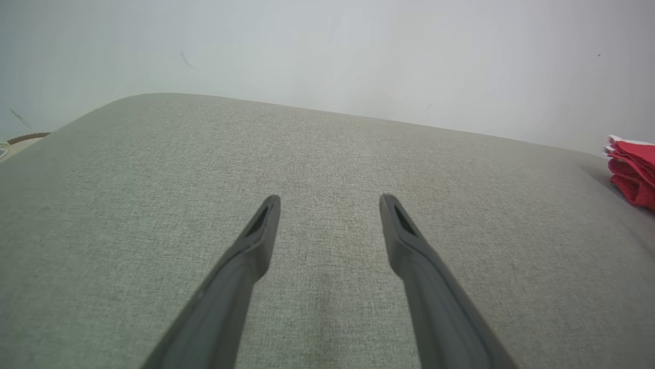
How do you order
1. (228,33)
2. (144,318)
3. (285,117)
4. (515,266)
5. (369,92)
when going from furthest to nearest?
(369,92) → (228,33) → (285,117) → (515,266) → (144,318)

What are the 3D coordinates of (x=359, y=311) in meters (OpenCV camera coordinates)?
(0.021, 0.072, 0.155)

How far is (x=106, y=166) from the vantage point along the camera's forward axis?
8.50 inches

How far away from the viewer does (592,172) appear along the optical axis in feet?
1.245

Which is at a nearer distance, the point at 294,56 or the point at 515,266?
the point at 515,266

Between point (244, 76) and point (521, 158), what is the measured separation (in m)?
0.558

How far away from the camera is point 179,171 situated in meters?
0.221

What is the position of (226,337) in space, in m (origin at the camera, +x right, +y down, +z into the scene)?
(-0.025, 0.035, 0.061)

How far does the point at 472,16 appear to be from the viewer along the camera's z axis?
1.609ft

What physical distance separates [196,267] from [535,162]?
1.537 feet

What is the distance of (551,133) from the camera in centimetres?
64.0

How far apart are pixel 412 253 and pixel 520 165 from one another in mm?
373

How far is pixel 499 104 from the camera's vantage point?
23.48 inches

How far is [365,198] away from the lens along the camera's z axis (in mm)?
230

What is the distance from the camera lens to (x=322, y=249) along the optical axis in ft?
0.596

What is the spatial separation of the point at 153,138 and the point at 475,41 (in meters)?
0.635

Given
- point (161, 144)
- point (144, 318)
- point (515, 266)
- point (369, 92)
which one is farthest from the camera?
point (369, 92)

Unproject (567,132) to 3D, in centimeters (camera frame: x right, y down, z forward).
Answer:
(66.1, -18.0, 63.8)

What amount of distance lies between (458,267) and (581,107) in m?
0.755

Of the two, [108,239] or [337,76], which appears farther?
[337,76]

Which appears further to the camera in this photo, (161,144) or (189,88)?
(189,88)

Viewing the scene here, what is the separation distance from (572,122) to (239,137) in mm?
843

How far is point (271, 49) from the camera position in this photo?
1.702ft
